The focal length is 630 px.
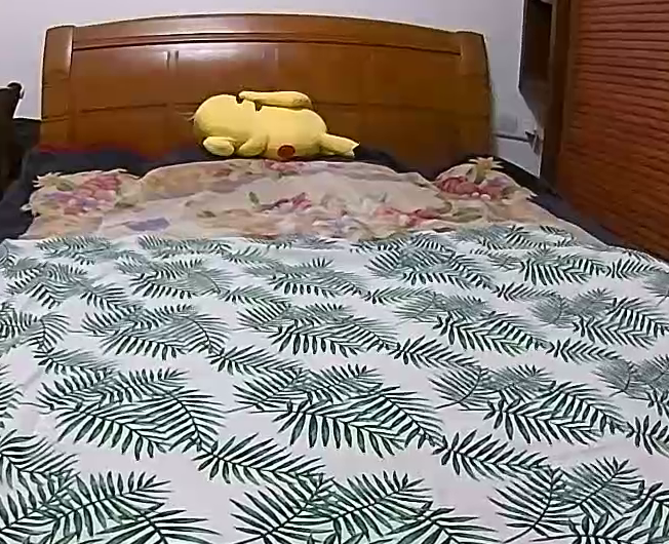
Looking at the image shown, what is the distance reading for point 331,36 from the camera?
2020 millimetres

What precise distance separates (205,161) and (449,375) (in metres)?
1.24

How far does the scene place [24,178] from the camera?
159.5 cm

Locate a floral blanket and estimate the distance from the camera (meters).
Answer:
[274, 199], 1.590 meters

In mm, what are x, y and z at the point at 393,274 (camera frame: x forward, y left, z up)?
(1020, -95, -3)

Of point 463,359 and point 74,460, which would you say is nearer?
point 74,460

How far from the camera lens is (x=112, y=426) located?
540 millimetres

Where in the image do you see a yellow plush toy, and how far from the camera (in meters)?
(269,127), 1.806 meters

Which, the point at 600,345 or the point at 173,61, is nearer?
the point at 600,345

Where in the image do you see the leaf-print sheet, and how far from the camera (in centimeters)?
(346, 389), 64.4 centimeters

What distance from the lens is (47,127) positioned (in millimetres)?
1863

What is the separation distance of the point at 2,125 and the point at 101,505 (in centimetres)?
139.3

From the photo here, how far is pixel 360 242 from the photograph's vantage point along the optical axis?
122.2cm

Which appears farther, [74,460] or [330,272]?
[330,272]

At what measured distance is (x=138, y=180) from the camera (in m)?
1.66

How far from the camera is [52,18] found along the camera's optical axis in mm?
1888

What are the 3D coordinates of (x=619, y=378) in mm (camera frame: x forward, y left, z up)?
(695, -342, -112)

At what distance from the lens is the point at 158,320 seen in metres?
0.80

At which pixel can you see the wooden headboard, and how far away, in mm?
[264,71], 1974 mm

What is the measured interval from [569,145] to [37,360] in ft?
5.34

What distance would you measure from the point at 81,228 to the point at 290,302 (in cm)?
62.3
